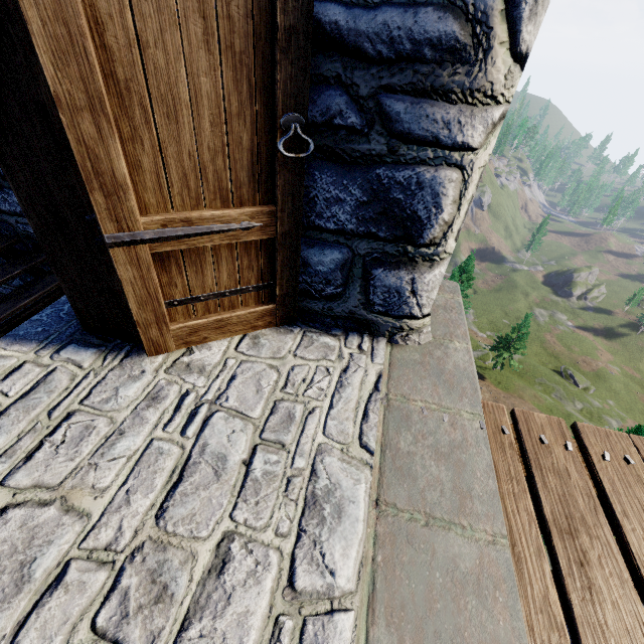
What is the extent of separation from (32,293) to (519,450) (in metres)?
5.30

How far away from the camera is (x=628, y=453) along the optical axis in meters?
1.53

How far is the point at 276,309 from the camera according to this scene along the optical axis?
1.84 meters

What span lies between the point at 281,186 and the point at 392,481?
4.37ft

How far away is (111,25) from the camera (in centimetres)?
94

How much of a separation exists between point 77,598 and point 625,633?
1691 millimetres

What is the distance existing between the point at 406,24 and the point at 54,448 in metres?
2.02

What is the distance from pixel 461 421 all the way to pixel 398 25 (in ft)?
5.28

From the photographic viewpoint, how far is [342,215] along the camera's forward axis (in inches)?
59.9

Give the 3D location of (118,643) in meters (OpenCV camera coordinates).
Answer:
(-0.56, 0.88, 0.88)

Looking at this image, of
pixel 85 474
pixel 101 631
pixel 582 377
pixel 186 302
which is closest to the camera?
pixel 101 631

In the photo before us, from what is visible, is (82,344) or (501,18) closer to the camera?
(501,18)

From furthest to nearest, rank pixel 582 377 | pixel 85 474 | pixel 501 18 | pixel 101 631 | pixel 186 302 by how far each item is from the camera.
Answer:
pixel 582 377 > pixel 186 302 > pixel 85 474 > pixel 501 18 > pixel 101 631

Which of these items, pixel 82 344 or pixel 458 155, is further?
pixel 82 344

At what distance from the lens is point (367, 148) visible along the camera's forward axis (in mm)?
1324

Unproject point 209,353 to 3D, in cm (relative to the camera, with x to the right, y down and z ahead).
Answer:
(-60, 17, 173)

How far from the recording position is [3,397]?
1433mm

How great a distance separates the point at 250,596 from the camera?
979 mm

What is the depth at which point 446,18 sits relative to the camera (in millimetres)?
1045

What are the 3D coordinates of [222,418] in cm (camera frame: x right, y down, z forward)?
(-44, 43, 144)

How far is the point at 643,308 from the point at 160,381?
4084 inches

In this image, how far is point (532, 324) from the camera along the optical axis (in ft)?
215

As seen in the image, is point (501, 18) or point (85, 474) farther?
point (85, 474)
